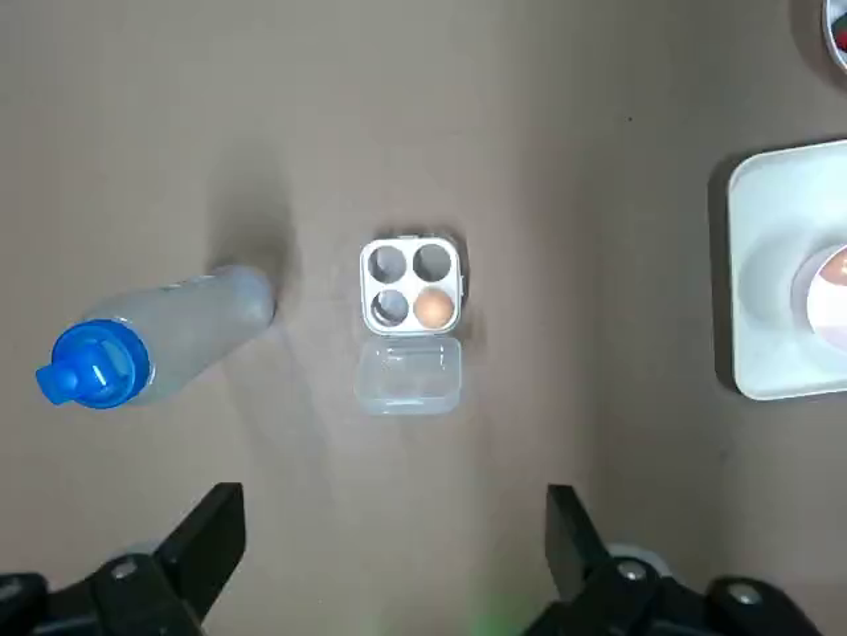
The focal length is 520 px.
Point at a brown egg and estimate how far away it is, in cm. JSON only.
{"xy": [433, 305], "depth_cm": 53.4}
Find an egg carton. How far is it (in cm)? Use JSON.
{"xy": [401, 265], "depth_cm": 55.3}
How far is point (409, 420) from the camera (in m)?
0.608
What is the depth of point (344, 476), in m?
0.628
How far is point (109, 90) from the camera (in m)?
0.544
